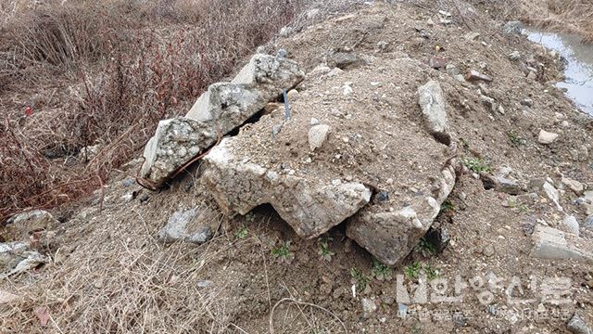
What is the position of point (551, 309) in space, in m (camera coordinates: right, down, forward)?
(1.11, 0.62, 1.85)

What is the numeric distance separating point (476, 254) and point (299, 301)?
87 cm

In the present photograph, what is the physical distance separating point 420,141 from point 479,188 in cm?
44

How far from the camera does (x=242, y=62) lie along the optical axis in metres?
4.60

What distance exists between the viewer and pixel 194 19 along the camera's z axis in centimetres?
623

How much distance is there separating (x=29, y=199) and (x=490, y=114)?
3398mm

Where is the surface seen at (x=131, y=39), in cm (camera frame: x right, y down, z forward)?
(-201, -155, 518)

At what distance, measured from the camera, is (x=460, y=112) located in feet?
10.2

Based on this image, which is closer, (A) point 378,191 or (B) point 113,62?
(A) point 378,191

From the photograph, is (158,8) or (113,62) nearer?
(113,62)

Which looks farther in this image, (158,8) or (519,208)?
(158,8)

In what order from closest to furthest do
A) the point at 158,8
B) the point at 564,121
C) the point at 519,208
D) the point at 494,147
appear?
the point at 519,208
the point at 494,147
the point at 564,121
the point at 158,8

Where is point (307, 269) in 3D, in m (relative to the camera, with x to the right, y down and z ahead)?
(0.05, 0.49, 2.04)

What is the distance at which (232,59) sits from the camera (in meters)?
4.60

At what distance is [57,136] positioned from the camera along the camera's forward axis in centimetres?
362

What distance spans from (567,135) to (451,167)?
71.7 inches

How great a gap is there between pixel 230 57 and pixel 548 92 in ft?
10.8

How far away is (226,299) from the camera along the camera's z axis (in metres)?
2.00

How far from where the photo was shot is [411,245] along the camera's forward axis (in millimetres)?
1906

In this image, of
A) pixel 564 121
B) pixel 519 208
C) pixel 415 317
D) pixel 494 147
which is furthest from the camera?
pixel 564 121

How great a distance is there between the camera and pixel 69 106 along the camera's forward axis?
12.8 feet

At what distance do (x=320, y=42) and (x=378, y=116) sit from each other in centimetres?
190

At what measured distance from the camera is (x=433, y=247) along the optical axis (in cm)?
204
